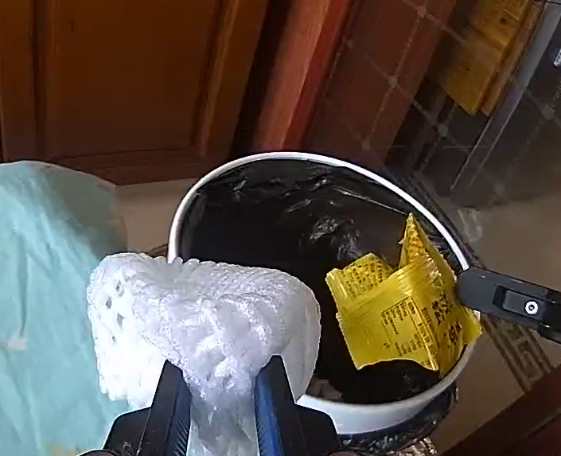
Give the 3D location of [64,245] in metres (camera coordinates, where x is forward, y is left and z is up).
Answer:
(0.280, 0.132, -0.010)

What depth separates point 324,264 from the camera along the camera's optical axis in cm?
39.7

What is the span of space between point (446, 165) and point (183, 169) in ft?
1.843

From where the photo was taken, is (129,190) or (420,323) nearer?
(420,323)

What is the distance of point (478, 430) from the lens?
549 millimetres

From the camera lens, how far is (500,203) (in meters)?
0.548

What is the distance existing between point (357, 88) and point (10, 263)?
599 millimetres

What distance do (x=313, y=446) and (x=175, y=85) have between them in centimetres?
83.6

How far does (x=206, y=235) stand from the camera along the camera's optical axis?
0.306 meters

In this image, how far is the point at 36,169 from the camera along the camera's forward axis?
1.100 ft

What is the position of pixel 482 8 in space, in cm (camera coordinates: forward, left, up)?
(98.9, -47.9, 50.4)

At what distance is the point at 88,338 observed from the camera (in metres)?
0.245

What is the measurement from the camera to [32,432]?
0.200 m

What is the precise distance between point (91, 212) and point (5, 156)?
0.574m

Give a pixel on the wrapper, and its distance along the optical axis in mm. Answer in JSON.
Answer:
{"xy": [400, 306], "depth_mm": 187}

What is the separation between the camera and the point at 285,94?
89.6 cm

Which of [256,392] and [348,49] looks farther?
[348,49]

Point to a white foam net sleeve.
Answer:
(203, 318)
